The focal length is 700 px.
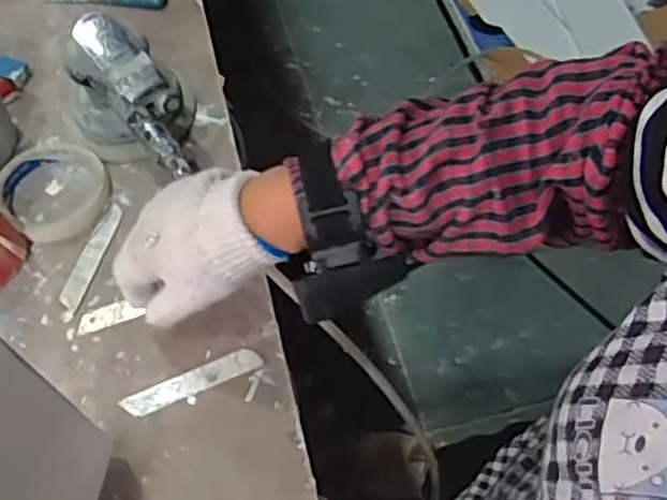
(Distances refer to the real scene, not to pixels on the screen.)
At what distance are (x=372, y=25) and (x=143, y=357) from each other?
1683 millimetres

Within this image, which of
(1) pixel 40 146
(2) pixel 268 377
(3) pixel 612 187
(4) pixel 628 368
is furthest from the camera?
(1) pixel 40 146

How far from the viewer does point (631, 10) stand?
5.848ft

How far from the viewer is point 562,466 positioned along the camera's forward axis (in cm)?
28.5

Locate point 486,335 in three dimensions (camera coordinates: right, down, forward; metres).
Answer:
(0.307, 0.171, 1.414)

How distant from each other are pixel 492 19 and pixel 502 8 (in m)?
0.04

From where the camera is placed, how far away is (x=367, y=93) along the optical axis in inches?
72.36

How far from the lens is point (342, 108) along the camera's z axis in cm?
178.5

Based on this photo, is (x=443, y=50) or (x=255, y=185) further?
(x=443, y=50)

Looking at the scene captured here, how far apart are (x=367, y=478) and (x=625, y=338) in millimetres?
1044

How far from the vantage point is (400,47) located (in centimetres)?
198.4

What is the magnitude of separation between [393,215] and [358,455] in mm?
933

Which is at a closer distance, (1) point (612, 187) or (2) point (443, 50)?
(1) point (612, 187)

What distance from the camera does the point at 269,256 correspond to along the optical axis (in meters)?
0.42

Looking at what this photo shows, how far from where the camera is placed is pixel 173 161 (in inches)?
21.10

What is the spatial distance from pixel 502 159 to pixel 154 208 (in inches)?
8.57

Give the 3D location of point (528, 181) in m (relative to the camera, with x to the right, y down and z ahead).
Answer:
(0.111, -0.039, 0.400)

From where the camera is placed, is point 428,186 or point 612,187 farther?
point 428,186

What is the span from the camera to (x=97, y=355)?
1.718ft

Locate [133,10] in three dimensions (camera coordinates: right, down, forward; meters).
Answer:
(-0.207, -0.249, 0.730)

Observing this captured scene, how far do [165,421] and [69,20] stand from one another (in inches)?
17.32

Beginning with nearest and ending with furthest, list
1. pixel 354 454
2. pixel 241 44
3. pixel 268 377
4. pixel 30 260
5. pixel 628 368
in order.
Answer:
pixel 628 368, pixel 268 377, pixel 30 260, pixel 354 454, pixel 241 44

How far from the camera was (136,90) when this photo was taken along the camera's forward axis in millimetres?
548
